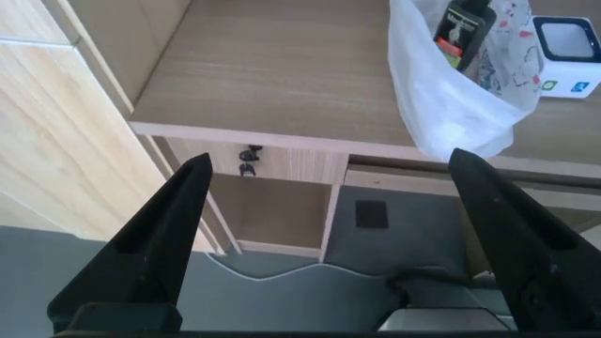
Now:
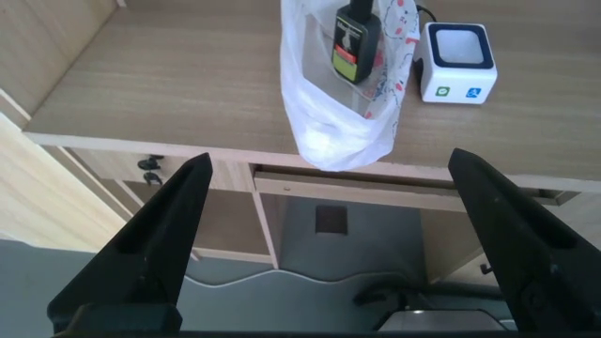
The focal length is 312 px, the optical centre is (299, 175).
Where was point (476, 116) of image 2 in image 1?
[579, 111]
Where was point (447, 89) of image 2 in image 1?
[554, 83]
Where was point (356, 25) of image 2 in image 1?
[472, 18]
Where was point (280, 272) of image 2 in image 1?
[324, 266]
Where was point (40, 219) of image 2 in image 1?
[98, 210]
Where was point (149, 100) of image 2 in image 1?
[251, 91]
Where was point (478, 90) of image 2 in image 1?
[585, 84]
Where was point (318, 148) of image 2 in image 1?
[449, 140]
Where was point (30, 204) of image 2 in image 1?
[95, 195]
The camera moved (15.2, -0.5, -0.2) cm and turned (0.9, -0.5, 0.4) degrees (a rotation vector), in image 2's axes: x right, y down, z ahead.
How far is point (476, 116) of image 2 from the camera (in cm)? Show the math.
Match in image 1: (579, 111)
Lens distortion: small
With the camera's turn undone = (579, 111) rotated by (-0.9, 0.5, -0.4) degrees = (583, 114)
Shift in x = 583 - 476 = 107 px
Pixels from centre = 583 - 299 = 284 px
Depth = (focal length × move right - pixels from centre × move ahead) / shift = (312 × 15.2 - 284 × (-0.2)) / 107 = (4742.4 - (-56.8)) / 107 = 4799.2 / 107 = 44.9 cm
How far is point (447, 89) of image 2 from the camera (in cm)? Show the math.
Match in image 1: (554, 83)
Lens distortion: small
With the camera's turn undone = (554, 83) rotated by (-0.9, 0.5, -0.4) degrees = (557, 86)
Shift in x = 557 - 447 = 110 px
Pixels from centre = 557 - 299 = 258 px
Depth = (focal length × move right - pixels from centre × move ahead) / shift = (312 × 15.2 - 258 × (-0.2)) / 110 = (4742.4 - (-51.6)) / 110 = 4794 / 110 = 43.6 cm
